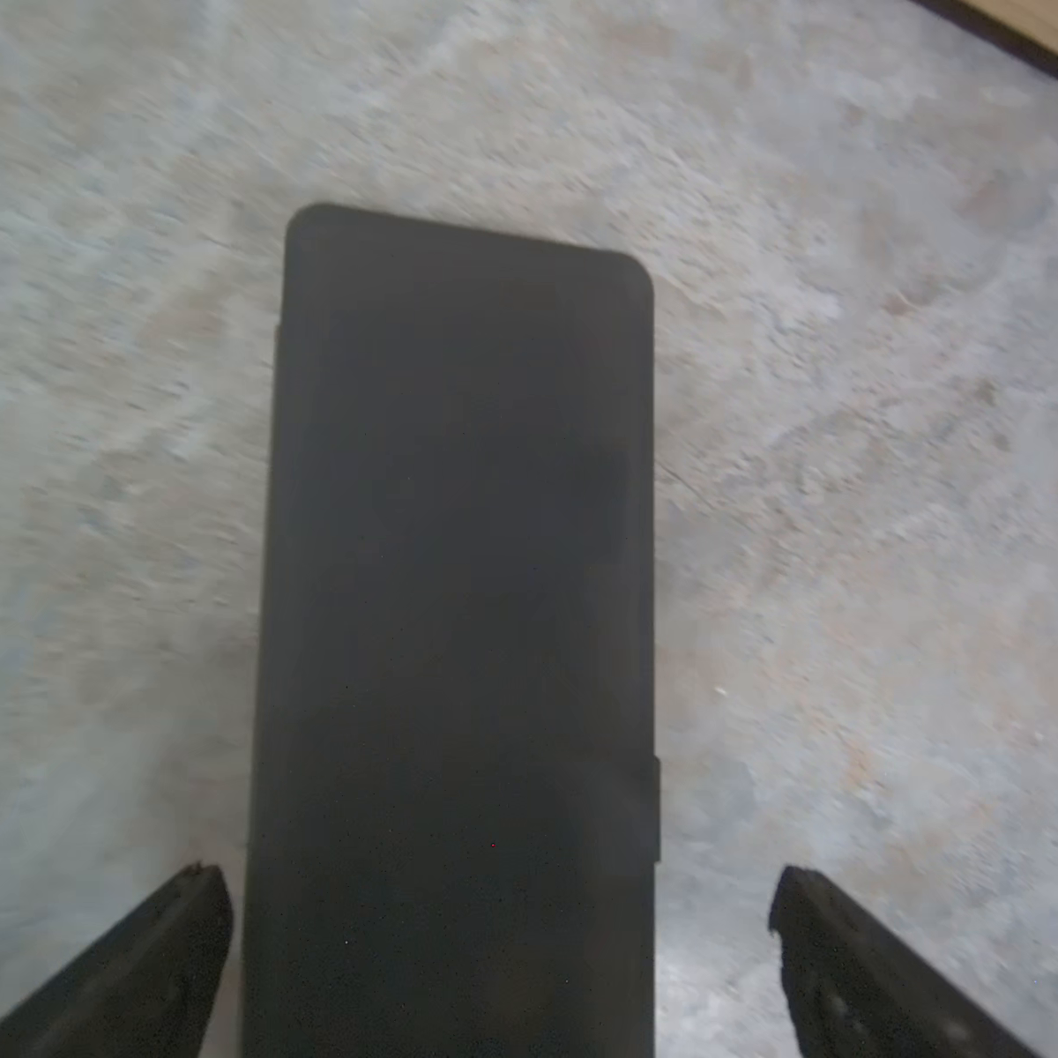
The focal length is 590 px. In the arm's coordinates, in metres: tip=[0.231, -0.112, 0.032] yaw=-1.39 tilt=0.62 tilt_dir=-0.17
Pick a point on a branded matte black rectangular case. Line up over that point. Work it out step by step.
Branded matte black rectangular case: at (453, 762)
Where the gripper would land: (496, 869)
Gap right in the picture ≈ -0.008 m
Gap up in the picture ≈ 0.017 m
Picture right, in the arm's axes = (cos(yaw), sin(yaw)) = (cos(-1.39), sin(-1.39)) = (0.180, -0.984)
Picture up, in the arm's axes = (-sin(yaw), cos(yaw)) = (0.984, 0.180)
Move = gap right * picture right + gap up * picture up = -0.008 * (0.180, -0.984) + 0.017 * (0.984, 0.180) = (0.015, 0.011) m
New position = tip + move = (0.231, -0.112) + (0.015, 0.011) = (0.246, -0.101) m
Distance to move = sqrt(0.015^2 + 0.011^2) = 0.019 m
Lined up already (within 0.02 m)? 0.019 < 0.02, so yes
